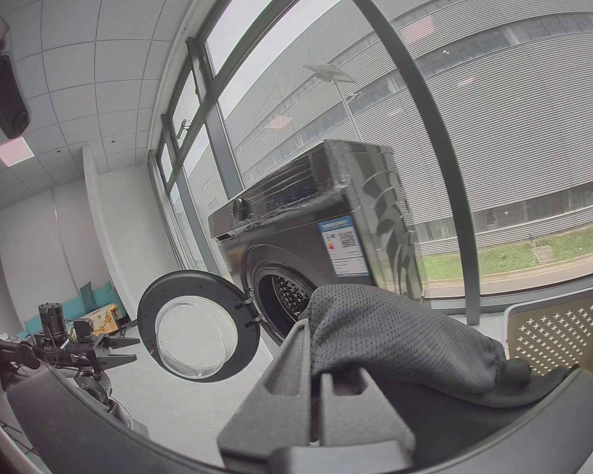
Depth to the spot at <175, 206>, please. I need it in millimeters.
3432
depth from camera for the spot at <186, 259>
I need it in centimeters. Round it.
350
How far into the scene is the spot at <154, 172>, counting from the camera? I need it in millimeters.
3301
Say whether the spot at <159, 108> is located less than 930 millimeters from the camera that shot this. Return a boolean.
False
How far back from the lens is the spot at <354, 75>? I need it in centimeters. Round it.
71
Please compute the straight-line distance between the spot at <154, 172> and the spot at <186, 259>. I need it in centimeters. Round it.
190
